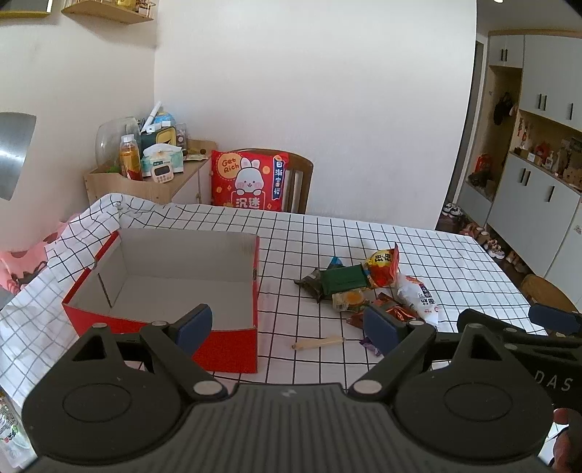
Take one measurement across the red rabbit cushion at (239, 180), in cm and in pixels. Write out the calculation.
Actual size ~ 33.6 cm
Edge pixels: (211, 179), (283, 182)
Size in pixels = sqrt((283 - 211)**2 + (182 - 179)**2) = 72 px
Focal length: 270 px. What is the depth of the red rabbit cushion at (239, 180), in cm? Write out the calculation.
Distance = focal length * actual size / size in pixels = 270 * 33.6 / 72 = 126.0 cm
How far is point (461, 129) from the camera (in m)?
1.16
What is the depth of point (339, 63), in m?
1.04
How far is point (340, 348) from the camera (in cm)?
40.7
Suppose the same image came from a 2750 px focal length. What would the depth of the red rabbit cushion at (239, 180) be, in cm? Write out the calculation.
Distance = focal length * actual size / size in pixels = 2750 * 33.6 / 72 = 1283.3 cm
